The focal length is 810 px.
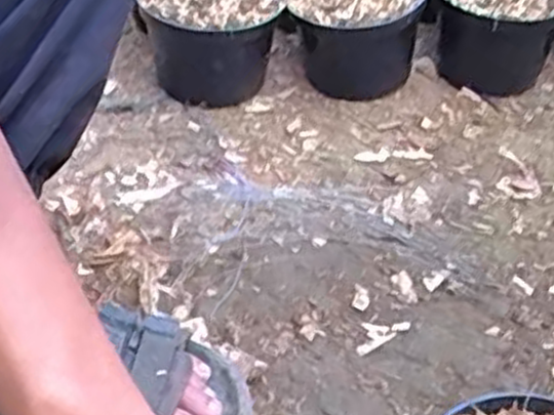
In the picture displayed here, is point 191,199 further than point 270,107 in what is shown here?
No

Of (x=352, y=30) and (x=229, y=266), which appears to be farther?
(x=352, y=30)

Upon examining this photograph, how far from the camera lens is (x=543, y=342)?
2.040 feet

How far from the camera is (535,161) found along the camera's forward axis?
0.771 metres

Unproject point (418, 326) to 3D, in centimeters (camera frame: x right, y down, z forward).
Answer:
(11.2, 9.5, 63.6)

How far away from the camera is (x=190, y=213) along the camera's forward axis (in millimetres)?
712

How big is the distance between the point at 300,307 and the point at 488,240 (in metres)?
0.183

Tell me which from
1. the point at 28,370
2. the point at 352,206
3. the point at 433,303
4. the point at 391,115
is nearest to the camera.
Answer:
the point at 28,370

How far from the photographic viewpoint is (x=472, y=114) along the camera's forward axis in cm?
82.4

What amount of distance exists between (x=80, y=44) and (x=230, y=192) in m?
0.291

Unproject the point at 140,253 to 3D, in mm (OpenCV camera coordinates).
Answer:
(-114, 39, 684)

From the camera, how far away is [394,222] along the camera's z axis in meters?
0.716

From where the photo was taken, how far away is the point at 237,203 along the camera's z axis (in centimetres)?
73.1

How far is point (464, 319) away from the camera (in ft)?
2.106

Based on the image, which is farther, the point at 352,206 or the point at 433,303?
the point at 352,206

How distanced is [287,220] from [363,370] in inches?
6.34

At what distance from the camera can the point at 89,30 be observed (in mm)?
473

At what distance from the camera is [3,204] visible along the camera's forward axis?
0.321 m

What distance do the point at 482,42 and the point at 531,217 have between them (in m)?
0.189

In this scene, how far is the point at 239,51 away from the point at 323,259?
0.772 ft

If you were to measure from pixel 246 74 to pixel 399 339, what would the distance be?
35.1 centimetres

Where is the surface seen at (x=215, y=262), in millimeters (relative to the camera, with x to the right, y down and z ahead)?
(-51, 46, 679)

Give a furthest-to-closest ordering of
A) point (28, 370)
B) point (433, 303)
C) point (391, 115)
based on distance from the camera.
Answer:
point (391, 115) > point (433, 303) > point (28, 370)
